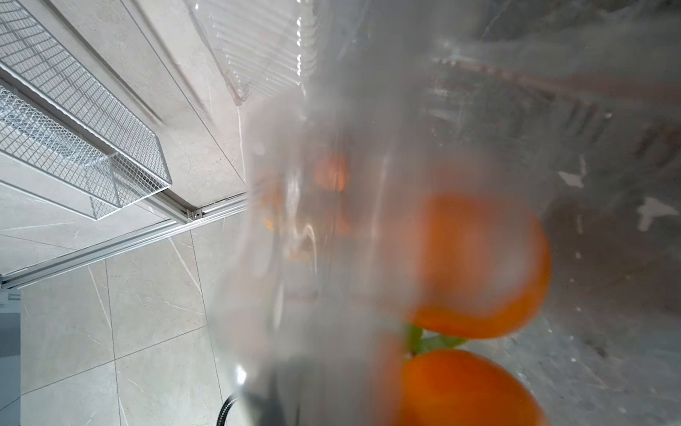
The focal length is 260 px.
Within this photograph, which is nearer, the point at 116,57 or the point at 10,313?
the point at 116,57

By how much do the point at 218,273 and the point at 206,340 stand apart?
165 millimetres

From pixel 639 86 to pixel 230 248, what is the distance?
0.785m

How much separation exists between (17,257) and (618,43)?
1.074 metres

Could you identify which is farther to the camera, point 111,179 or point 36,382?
point 36,382

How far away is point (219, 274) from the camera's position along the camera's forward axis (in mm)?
723

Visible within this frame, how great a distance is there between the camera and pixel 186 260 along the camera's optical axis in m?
0.730

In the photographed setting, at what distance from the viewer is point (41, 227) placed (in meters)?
0.559

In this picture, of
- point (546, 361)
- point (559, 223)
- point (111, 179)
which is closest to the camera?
point (559, 223)

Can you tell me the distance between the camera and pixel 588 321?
117mm

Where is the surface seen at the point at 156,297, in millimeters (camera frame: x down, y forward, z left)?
(219, 697, 512)

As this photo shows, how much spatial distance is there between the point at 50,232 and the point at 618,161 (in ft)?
3.045

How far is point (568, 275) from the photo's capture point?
0.391 ft

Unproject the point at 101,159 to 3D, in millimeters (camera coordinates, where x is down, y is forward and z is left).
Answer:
(-82, 414, 395)

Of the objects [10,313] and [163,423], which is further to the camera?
[10,313]

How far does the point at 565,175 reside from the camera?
0.355 ft

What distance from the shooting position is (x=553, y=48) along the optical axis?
0.099 metres

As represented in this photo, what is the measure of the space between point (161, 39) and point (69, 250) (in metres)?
0.701

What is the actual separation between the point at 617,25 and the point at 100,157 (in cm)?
58.0

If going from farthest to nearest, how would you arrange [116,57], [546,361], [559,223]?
[116,57] > [546,361] > [559,223]

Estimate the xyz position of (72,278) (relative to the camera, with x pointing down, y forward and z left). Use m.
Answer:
(0.174, 0.701, 0.765)

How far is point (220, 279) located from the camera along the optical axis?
2.351 ft

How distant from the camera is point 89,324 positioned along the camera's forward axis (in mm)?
670
